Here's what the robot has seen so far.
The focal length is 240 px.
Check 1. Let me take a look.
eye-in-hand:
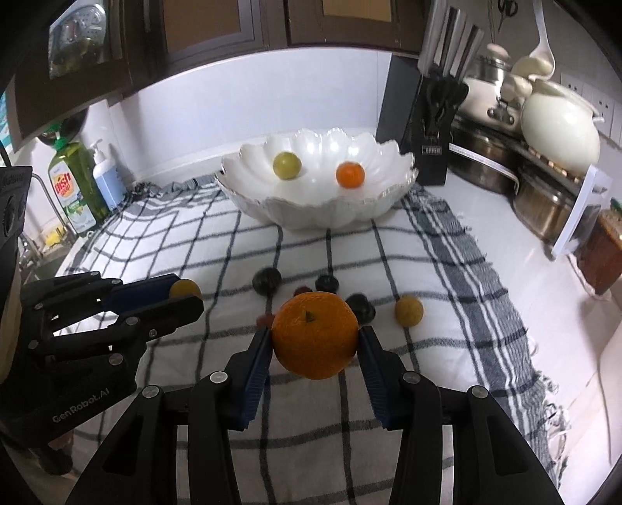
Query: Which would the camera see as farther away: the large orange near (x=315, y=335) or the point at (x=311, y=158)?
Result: the point at (x=311, y=158)
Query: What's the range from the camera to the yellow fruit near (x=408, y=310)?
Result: approximately 7.5 in
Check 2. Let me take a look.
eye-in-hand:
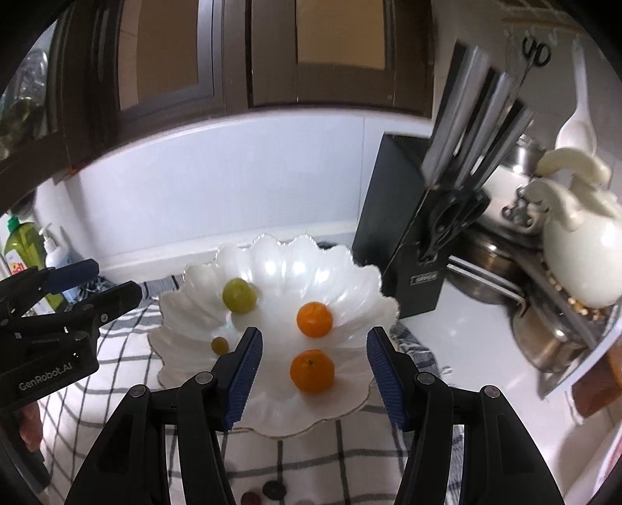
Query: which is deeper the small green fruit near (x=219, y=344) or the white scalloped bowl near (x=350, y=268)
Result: the white scalloped bowl
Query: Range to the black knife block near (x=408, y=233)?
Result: approximately 9.3 in
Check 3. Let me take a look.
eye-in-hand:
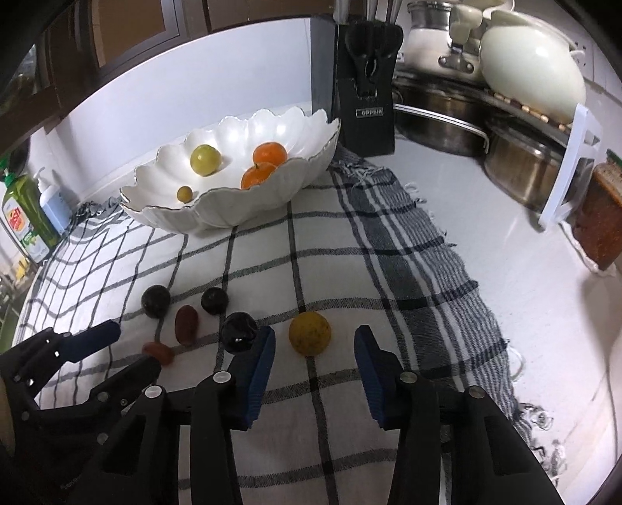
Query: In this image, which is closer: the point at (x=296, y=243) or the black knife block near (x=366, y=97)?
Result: the point at (x=296, y=243)
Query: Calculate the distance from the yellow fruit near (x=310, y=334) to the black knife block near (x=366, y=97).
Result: approximately 11.7 in
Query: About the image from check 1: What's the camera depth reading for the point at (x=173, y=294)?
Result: approximately 5.3 in
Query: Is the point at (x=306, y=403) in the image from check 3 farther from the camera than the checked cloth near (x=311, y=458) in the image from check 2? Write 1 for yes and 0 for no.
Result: 0
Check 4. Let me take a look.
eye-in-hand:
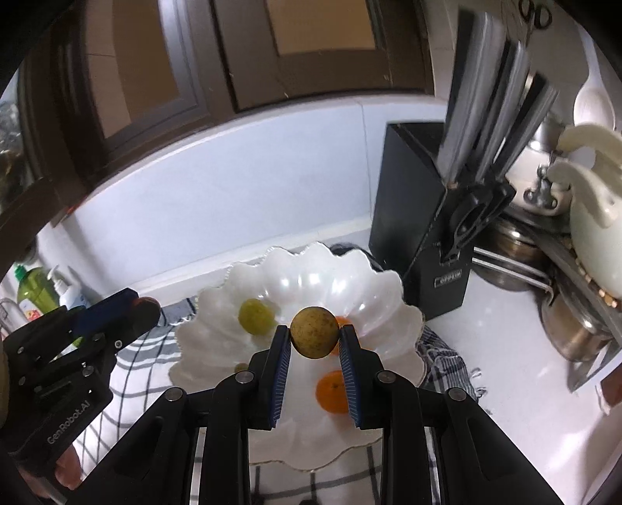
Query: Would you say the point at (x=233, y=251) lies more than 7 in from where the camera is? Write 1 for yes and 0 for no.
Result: 1
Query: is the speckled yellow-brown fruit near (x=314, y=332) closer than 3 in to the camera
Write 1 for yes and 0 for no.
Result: 0
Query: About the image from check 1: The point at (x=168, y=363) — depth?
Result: approximately 7.1 in
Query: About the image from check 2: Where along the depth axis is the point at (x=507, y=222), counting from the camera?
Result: approximately 10.0 in
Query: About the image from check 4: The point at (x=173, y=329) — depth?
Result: approximately 13.7 in
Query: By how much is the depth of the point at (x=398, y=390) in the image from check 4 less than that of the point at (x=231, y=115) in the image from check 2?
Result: 10.3 in
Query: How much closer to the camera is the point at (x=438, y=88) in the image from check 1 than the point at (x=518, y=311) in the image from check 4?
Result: 1.4 in
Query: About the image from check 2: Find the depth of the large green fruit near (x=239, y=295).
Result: approximately 11.8 in
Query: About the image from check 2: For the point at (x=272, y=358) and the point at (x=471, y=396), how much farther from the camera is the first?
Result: approximately 8.0 in
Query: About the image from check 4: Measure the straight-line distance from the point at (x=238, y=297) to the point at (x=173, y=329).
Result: approximately 5.8 in
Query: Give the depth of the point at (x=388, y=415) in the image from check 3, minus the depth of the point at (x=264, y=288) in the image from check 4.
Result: -10.9 in
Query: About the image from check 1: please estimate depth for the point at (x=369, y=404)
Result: approximately 6.1 in
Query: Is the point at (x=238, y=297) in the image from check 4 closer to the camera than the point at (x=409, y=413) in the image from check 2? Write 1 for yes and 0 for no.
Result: 0
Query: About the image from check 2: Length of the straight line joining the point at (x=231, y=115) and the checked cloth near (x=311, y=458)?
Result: approximately 19.1 in
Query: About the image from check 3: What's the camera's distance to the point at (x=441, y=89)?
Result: approximately 9.7 in
